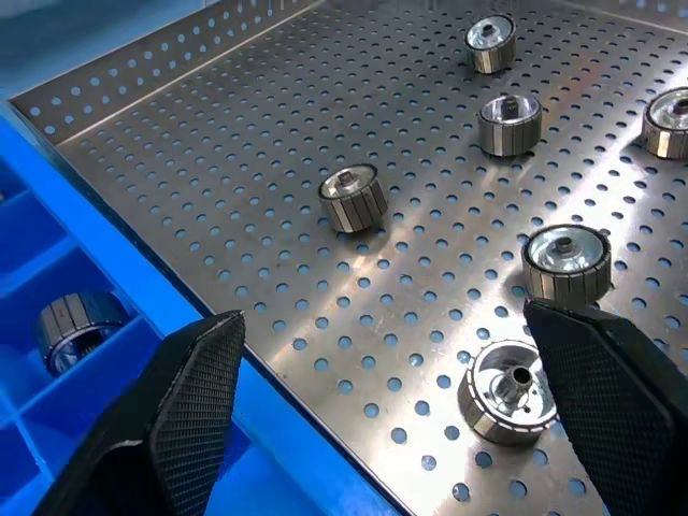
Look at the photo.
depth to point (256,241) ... 25.6 cm
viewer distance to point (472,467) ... 16.8 cm
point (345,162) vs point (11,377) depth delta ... 10.7 cm
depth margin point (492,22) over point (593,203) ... 7.2 cm
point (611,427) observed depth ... 7.2 cm
